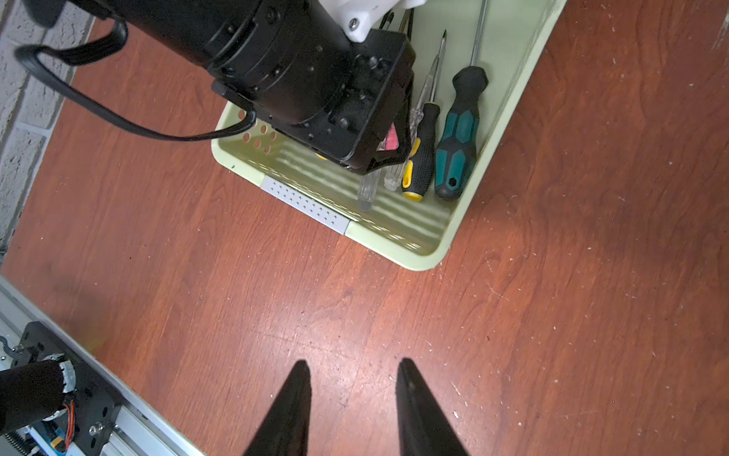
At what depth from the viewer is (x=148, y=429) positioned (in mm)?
343

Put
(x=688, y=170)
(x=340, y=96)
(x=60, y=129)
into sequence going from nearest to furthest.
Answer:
(x=340, y=96) < (x=688, y=170) < (x=60, y=129)

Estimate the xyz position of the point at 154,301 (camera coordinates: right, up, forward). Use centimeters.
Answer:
(-25.3, -8.2, 35.3)

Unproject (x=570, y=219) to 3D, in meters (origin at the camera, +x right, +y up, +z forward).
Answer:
(0.163, 0.007, 0.237)

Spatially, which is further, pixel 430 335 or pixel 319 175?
pixel 319 175

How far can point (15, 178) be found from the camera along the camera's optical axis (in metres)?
0.480

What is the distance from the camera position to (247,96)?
133mm

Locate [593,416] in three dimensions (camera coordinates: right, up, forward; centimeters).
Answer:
(16.6, -12.7, 22.7)

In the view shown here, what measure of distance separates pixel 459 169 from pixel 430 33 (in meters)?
0.139

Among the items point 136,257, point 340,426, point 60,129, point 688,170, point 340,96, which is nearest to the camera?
point 340,96

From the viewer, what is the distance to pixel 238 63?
0.114 meters

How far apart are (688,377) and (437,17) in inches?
12.94

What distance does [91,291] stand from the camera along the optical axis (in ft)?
1.265

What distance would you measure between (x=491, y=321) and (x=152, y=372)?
373 mm

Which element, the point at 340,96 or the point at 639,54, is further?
the point at 639,54

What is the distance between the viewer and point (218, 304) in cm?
32.7

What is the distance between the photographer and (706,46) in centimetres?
21.9

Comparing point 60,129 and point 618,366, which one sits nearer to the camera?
point 618,366

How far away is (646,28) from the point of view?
23.0cm

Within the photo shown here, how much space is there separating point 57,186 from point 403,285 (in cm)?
52.6

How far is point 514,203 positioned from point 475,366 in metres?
0.130

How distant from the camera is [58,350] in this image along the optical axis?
37.8 centimetres

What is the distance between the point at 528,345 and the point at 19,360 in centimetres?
61.7
